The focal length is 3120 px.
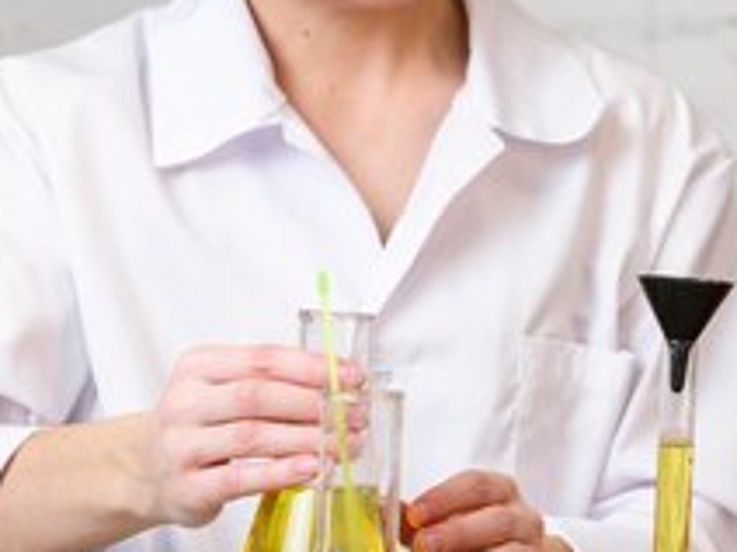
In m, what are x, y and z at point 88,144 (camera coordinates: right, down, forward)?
(-0.19, -0.09, 2.19)

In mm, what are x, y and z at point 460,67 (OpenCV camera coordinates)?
(68, -154, 2312)

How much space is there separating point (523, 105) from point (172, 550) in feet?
1.31

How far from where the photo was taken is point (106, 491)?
6.23 ft

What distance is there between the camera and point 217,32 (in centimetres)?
223

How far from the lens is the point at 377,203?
88.0 inches

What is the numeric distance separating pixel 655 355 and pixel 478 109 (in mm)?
221

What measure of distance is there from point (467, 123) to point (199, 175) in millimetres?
192

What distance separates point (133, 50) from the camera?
2.27m

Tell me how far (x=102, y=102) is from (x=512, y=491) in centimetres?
48

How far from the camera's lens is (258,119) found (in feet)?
7.16

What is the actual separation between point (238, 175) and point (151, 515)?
16.0 inches

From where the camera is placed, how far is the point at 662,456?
5.53ft

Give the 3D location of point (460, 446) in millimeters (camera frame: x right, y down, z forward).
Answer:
(65, 120, 2194)

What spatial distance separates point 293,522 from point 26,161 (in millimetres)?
454

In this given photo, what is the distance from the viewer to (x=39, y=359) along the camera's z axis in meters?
2.14

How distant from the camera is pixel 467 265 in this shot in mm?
2206

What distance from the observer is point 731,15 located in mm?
3880
